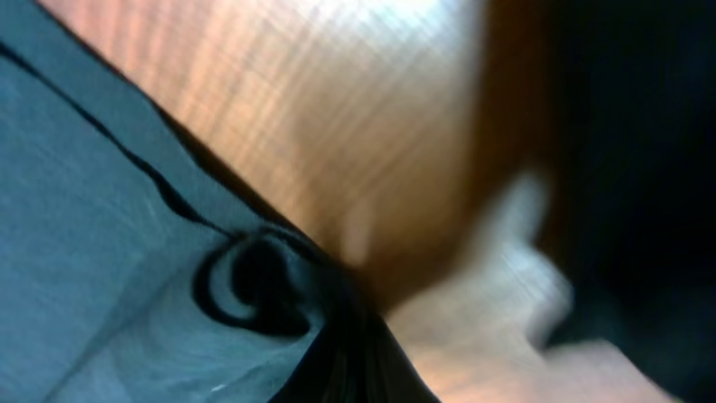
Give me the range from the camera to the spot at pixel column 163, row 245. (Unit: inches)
3.6 in.
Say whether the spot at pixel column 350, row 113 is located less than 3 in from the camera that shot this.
Yes.
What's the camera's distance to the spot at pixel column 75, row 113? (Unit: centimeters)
7.7 cm.
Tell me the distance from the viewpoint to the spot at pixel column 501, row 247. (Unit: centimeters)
7.1 cm.
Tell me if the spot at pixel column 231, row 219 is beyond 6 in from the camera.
No.
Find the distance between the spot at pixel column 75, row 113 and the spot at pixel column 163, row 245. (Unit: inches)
1.4 in.
